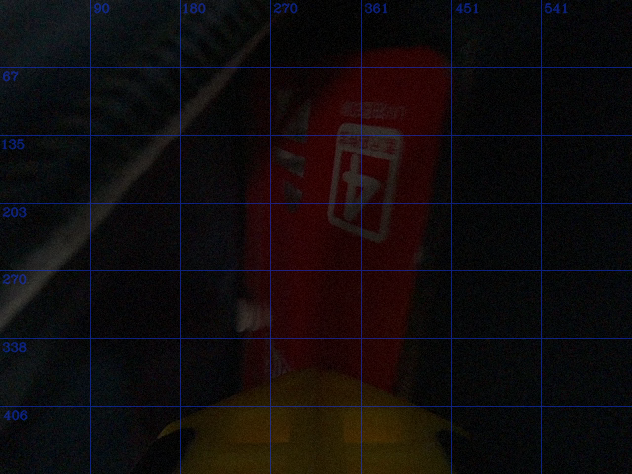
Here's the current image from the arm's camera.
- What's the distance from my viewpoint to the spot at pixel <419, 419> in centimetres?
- 6.7 centimeters.
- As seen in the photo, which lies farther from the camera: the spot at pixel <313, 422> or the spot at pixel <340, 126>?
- The spot at pixel <340, 126>.
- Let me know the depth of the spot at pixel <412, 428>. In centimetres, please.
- 6.5 centimeters.
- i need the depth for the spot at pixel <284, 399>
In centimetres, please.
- 7.4 centimeters.
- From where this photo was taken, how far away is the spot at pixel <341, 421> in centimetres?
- 6.8 centimeters.
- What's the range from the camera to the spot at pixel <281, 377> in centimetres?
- 8.5 centimeters.
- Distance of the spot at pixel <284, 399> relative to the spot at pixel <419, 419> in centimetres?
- 2.5 centimeters.
